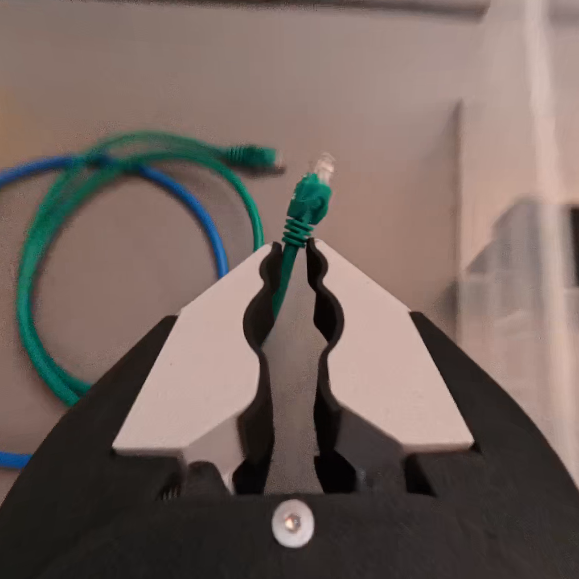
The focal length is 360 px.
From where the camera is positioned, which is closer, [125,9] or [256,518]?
[256,518]

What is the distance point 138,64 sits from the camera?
0.882 ft

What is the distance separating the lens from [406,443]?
0.07 m

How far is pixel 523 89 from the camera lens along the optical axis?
0.13 m

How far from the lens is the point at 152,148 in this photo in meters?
0.24

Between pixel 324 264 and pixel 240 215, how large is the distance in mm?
122

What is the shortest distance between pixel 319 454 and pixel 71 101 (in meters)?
0.29

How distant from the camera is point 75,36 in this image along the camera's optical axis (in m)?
0.28

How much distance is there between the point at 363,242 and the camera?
0.21m

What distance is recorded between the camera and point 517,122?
13.2 cm

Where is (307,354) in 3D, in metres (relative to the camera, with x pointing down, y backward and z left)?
(0.034, -0.196, -0.010)

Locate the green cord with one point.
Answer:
(287, 272)

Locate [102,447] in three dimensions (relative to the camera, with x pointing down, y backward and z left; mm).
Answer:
(28, -67, 33)

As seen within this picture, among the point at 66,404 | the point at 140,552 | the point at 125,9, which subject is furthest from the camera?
the point at 125,9

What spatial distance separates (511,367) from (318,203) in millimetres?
91

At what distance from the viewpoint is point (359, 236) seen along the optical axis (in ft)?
0.71

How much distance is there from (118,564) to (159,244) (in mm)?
193

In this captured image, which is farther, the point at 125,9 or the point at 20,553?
the point at 125,9
